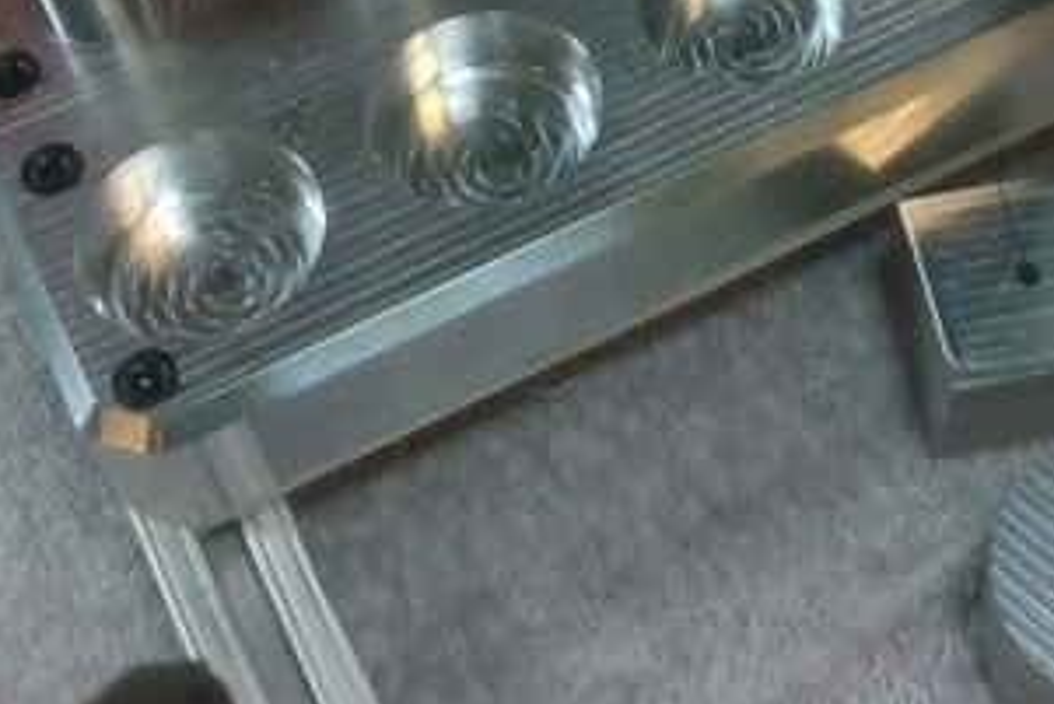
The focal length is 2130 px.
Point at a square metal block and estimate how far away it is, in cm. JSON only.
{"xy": [1013, 288], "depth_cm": 38.0}
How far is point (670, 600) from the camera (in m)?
0.38
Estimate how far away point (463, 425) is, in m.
0.40
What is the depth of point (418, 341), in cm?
35.4
